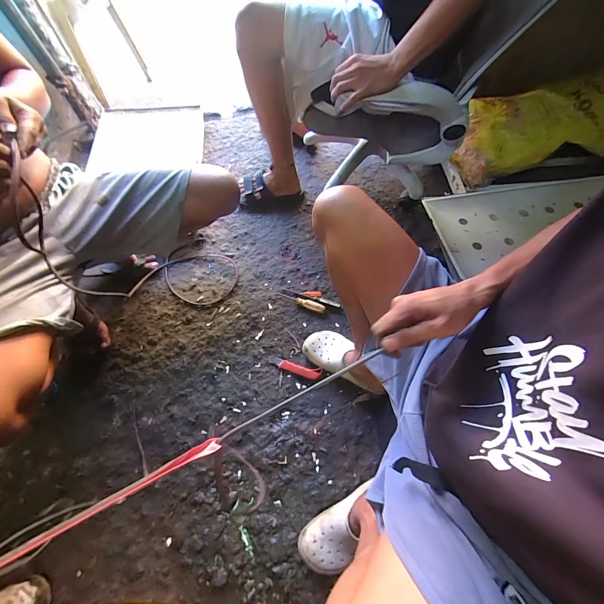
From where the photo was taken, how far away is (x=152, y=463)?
28.67 inches

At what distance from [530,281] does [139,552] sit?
3.030 ft

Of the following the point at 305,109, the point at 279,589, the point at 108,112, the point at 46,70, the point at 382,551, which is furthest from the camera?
the point at 108,112

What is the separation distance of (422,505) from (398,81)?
776 millimetres

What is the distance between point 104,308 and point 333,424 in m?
0.77

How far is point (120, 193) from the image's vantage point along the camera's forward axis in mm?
692

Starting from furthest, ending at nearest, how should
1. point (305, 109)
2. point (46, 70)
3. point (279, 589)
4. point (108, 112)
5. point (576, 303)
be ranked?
1. point (108, 112)
2. point (46, 70)
3. point (305, 109)
4. point (279, 589)
5. point (576, 303)

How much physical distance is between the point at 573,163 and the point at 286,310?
1127mm

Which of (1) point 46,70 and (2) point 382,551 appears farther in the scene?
(1) point 46,70

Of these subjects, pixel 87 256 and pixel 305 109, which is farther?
pixel 305 109

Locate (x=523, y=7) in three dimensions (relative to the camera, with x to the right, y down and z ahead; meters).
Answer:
(0.476, -0.632, 0.619)

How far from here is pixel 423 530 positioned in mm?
384

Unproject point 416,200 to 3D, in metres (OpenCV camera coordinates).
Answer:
(0.412, -0.363, 1.035)

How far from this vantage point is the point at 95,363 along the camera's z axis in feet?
2.73

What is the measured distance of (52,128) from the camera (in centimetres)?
113.8

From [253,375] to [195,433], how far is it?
8.10 inches

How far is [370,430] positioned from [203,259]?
2.466ft

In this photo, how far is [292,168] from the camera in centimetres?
100.7

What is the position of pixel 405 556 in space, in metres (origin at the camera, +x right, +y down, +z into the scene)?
(0.133, 0.328, 0.372)

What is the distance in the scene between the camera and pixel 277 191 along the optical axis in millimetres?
1051

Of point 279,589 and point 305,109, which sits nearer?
point 279,589

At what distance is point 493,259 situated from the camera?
843 mm

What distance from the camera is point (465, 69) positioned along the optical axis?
0.72 meters
